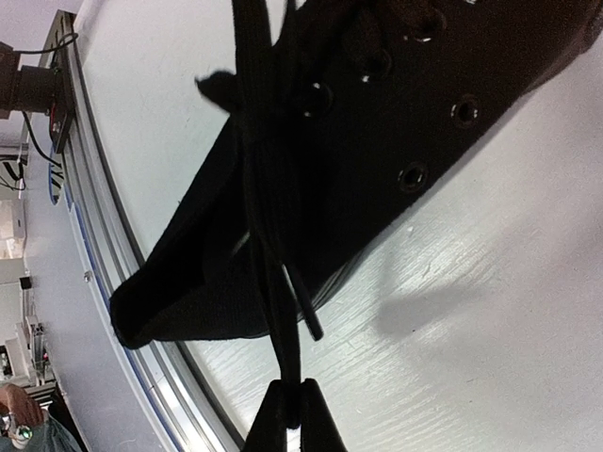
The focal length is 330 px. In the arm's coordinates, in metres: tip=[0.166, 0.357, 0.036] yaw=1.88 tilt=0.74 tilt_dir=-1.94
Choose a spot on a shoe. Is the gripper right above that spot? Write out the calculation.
Shoe: at (371, 94)
Going straight down, the gripper lands at: (357, 346)
Gap right in the picture ~ 0.026 m
Gap up in the picture ~ 0.082 m
Picture right, in the arm's axes = (cos(yaw), sin(yaw)) = (cos(1.88), sin(1.88)) = (-0.304, 0.953)
Picture up, in the arm's axes = (-sin(yaw), cos(yaw)) = (-0.953, -0.304)
Move = gap right * picture right + gap up * picture up = 0.026 * (-0.304, 0.953) + 0.082 * (-0.953, -0.304) = (-0.086, 0.000) m
Goal = tip + move = (0.166, 0.357) + (-0.086, 0.000) = (0.080, 0.357) m
Length of the move = sqrt((-0.086)**2 + 0.000**2) = 0.086 m
Lined up (within 0.02 m)? 0.086 >= 0.02, so no
